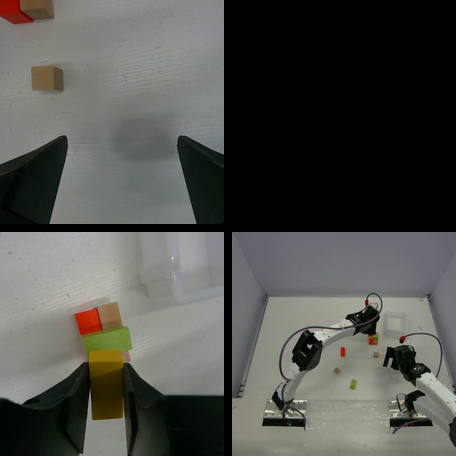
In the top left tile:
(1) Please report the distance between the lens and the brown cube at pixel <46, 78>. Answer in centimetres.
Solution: 19.4 centimetres.
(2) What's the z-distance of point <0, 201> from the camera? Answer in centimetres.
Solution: 7.2 centimetres.
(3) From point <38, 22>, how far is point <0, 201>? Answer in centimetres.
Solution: 20.3 centimetres.
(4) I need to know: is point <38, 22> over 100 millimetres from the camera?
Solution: Yes.
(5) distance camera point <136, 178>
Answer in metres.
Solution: 0.208 metres.
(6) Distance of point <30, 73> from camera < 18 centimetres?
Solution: No.
